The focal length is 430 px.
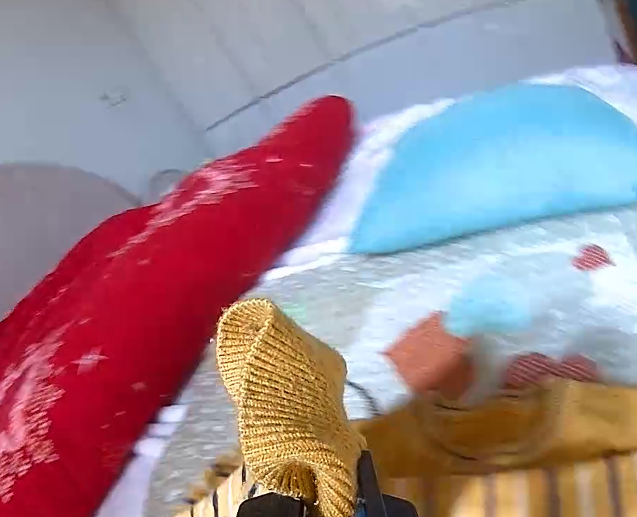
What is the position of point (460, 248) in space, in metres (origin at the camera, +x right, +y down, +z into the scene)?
(0.162, -0.015, 0.477)

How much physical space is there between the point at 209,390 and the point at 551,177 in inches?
18.58

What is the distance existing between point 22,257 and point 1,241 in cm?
10.1

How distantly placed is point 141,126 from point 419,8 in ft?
4.618

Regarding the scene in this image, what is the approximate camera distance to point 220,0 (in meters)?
1.813

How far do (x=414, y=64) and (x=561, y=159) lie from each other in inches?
63.69

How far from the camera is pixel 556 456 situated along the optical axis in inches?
8.81

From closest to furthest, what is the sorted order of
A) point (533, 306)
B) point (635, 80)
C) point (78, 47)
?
1. point (533, 306)
2. point (635, 80)
3. point (78, 47)

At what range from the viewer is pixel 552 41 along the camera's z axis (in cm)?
152.1

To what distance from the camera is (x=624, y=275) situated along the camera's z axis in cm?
32.3

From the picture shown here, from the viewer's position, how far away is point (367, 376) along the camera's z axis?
0.404 meters

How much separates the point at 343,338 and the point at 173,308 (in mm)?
257

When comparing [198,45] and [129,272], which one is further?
[198,45]

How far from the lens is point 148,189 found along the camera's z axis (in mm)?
1903

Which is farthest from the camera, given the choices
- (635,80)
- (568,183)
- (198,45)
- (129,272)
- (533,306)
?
(198,45)

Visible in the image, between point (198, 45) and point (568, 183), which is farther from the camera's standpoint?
point (198, 45)

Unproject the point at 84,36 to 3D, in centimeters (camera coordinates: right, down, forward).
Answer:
(-113.7, -118.0, 172.0)

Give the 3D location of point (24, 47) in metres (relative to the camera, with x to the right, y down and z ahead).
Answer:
(-1.252, -1.012, 1.394)

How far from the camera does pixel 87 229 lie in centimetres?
152.9

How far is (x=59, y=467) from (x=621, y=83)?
1.232 meters

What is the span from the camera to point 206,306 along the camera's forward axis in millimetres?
616

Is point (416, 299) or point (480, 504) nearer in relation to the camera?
point (480, 504)

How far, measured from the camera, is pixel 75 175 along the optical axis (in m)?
1.536
